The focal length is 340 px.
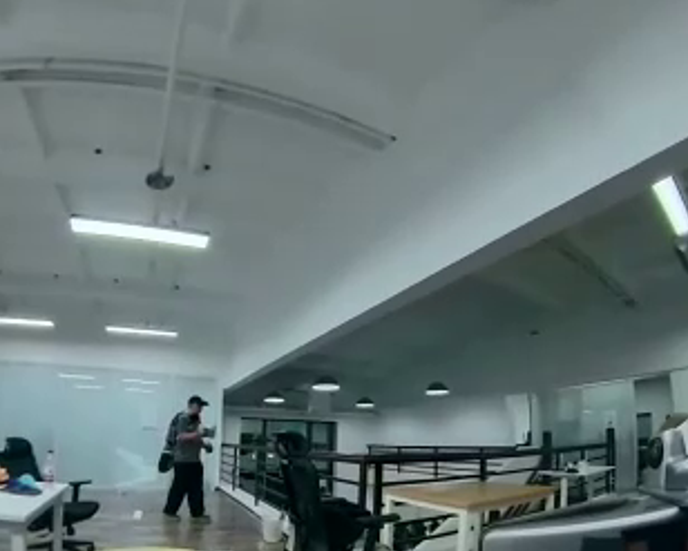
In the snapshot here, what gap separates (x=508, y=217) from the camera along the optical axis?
193.1cm

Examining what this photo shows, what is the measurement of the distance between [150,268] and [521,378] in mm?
7460

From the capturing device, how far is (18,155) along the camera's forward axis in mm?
2391

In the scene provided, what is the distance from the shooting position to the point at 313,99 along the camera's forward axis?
2.58 meters

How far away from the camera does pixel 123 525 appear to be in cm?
245.5

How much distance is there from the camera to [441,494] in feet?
7.34

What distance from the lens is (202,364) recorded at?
585.3 cm

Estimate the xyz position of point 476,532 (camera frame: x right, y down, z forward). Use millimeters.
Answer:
(1395, 2191, 2573)

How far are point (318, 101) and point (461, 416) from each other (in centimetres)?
717.4

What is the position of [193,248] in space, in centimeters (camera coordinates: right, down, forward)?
(-204.1, -46.0, 451.3)

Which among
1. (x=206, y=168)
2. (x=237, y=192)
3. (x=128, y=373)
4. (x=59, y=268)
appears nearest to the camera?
(x=206, y=168)

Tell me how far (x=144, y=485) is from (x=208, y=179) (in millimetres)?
5100

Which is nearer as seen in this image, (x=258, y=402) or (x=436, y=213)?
(x=436, y=213)

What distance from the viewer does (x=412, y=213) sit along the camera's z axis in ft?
8.55

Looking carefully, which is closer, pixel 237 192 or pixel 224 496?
pixel 237 192

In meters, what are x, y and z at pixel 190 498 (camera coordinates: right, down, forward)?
(-1.851, 2.802, 3.324)

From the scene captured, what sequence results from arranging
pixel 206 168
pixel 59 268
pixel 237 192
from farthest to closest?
pixel 59 268 → pixel 237 192 → pixel 206 168

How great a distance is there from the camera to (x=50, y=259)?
3990 millimetres

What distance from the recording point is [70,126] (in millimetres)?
2387

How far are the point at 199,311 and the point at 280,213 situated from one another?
309.6 cm

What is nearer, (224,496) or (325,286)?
(325,286)

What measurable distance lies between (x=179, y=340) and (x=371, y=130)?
5.01 metres

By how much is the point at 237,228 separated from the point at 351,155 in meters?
1.71
